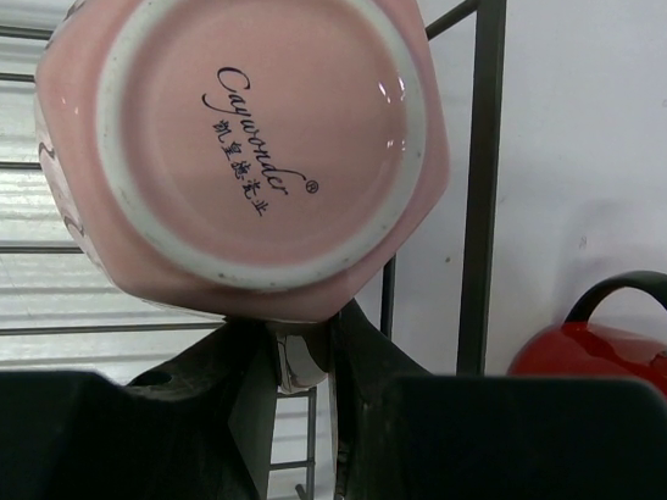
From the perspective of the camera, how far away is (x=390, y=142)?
0.08 m

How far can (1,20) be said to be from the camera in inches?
6.82

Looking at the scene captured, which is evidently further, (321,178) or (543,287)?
(543,287)

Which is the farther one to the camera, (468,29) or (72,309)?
(468,29)

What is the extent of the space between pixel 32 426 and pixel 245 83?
0.06 meters

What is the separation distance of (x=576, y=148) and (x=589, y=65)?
4.3cm

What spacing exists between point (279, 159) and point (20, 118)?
0.15m

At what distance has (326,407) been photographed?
0.23 metres

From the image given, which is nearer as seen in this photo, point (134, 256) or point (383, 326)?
point (134, 256)

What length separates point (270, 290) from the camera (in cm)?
8.6

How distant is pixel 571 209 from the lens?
250mm

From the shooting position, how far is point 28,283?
0.19 meters

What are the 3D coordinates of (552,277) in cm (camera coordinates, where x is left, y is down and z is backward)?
(-11.4, 1.4, -25.1)

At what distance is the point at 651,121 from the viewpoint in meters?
0.26

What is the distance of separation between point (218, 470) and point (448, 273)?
0.613 ft

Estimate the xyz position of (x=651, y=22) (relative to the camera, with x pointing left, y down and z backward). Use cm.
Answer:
(-16.8, -12.0, -25.0)

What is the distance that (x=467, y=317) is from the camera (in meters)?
0.12
